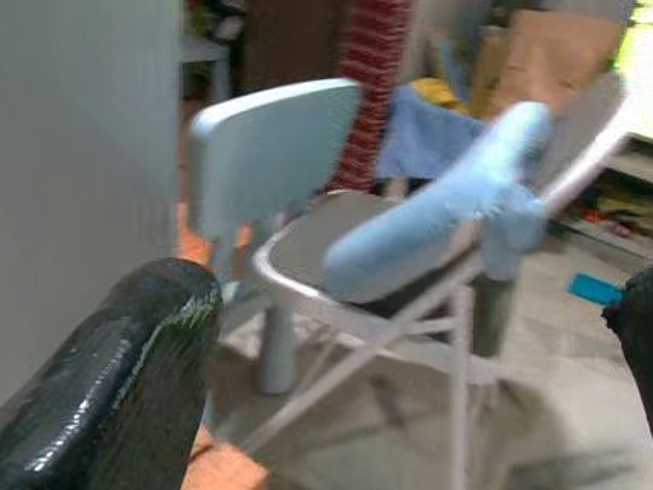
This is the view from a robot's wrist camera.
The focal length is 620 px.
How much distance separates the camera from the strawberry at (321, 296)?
I'd need a view that shows the strawberry, and this one doesn't.
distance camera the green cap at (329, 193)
I can't see the green cap here.
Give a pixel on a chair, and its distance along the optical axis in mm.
(391, 259), 725 mm
